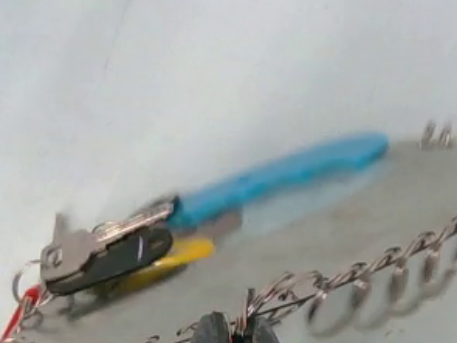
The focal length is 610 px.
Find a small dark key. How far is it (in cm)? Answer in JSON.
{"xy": [151, 242], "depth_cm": 21.7}
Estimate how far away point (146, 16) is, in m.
0.299
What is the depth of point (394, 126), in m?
0.255
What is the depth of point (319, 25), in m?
0.275
